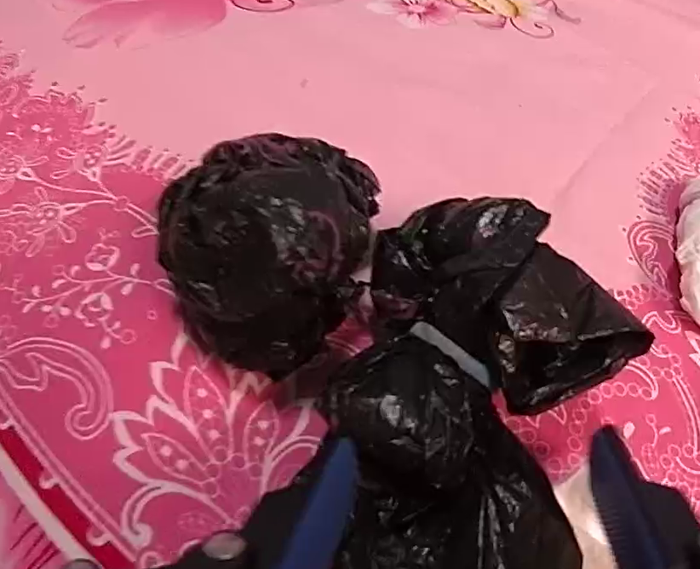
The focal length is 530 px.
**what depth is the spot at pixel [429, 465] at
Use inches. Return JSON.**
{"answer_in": 4.8}

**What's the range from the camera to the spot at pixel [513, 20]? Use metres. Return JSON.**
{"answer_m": 0.332}

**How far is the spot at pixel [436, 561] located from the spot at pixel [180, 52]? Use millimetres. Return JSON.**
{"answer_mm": 279}

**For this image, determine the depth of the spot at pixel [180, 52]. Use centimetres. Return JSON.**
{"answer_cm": 26.9}

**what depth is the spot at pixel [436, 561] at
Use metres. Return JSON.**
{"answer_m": 0.114}

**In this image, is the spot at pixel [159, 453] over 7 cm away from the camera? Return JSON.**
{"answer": true}

